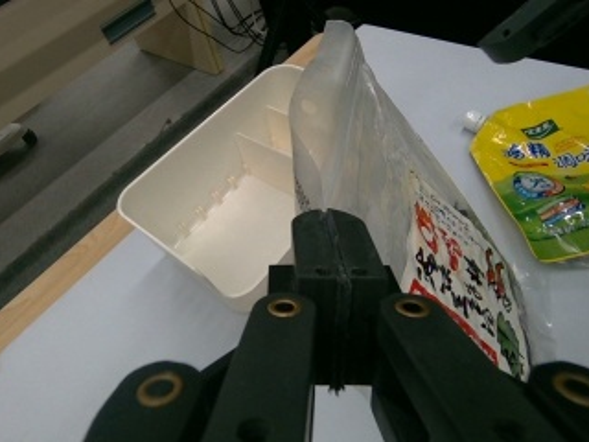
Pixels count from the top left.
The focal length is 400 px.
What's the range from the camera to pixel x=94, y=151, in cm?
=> Estimated at 154.5 cm.
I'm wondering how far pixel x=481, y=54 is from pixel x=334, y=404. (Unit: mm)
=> approx 468 mm
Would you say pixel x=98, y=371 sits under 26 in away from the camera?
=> yep
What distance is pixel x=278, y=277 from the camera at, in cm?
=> It's 9.4 cm away.
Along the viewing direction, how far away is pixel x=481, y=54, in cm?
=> Around 52.1 cm.
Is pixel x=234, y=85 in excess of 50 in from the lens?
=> yep
